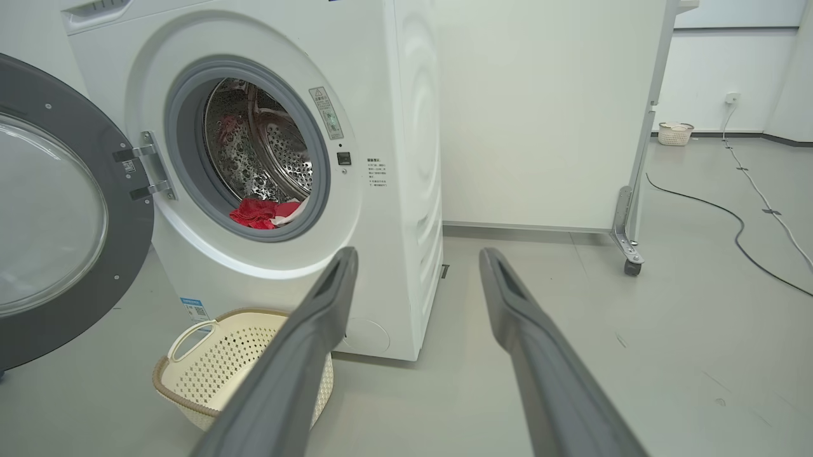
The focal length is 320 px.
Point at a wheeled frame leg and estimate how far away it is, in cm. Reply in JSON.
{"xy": [633, 262], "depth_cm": 91.0}
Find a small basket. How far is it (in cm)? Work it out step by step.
Position in the image: (199, 378)
Endpoints: (176, 405), (247, 308)
Span in pixels = √((247 - 176)² + (405 - 308)²) = 120 px
True span ≈ 22.3 cm
Distance = focal length · true span / span in pixels = 320 · 22.3 / 120 = 59.5 cm
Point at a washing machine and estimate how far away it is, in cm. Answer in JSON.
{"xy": [195, 127], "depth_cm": 57.7}
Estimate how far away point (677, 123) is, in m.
2.134
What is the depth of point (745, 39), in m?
1.897
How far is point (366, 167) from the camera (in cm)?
48.0
